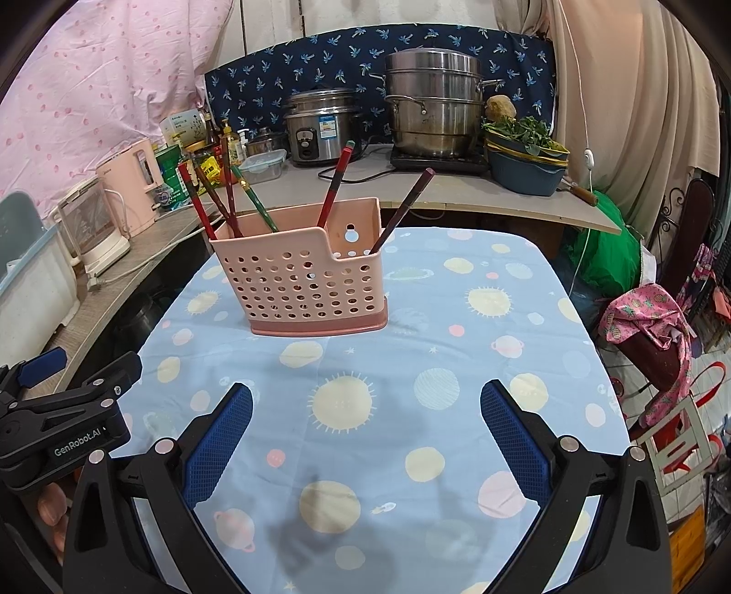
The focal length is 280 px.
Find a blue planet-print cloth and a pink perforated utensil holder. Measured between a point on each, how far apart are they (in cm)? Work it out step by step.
Blue planet-print cloth: at (366, 477), depth ≈ 21.9 cm
Pink perforated utensil holder: at (305, 279), depth ≈ 29.6 cm
Gap in the image plane ≈ 19.1 cm
Depth gap = 29.6 - 21.9 = 7.7 cm
Distance = sqrt(gap in the image plane^2 + depth gap^2) = sqrt(19.1^2 + 7.7^2) = 20.6 cm
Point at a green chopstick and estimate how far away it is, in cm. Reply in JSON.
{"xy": [242, 180], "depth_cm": 28.5}
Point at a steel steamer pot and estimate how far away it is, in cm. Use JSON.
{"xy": [435, 87], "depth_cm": 54.2}
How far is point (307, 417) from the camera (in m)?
0.268
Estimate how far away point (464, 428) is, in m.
0.241
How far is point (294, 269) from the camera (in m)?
0.286
